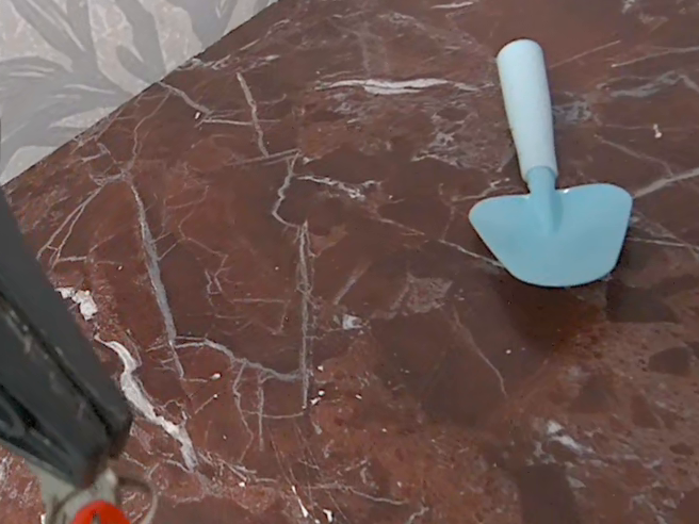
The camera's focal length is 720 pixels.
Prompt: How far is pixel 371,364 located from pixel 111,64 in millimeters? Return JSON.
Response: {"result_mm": 487}

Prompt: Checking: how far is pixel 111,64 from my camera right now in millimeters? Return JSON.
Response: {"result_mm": 738}

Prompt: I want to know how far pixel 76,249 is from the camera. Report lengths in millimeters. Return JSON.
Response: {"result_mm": 530}

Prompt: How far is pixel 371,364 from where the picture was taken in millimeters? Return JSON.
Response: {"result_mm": 407}

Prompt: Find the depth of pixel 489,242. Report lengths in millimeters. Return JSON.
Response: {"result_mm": 433}

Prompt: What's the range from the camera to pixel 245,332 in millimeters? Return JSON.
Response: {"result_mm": 439}

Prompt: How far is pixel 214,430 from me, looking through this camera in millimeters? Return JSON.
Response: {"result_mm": 392}

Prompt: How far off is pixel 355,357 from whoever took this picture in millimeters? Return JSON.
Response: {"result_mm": 413}

